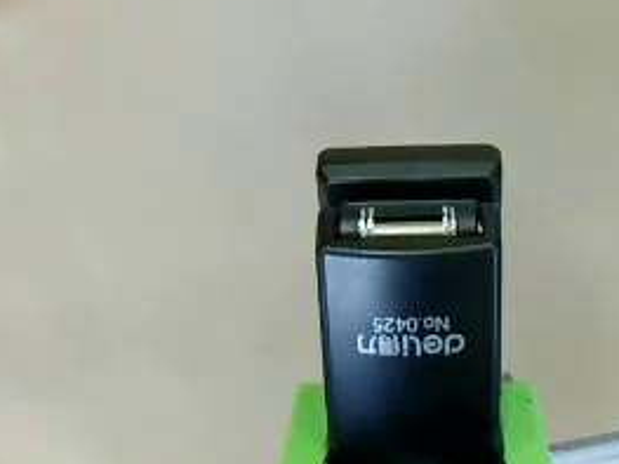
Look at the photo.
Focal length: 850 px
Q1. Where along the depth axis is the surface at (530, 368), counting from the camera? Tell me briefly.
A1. Roughly 47.1 centimeters from the viewpoint.

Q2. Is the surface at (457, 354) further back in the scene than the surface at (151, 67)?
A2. No

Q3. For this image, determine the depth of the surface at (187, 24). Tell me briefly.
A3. Close to 43.9 centimeters.

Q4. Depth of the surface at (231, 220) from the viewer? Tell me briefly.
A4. It's 47.3 centimeters away.

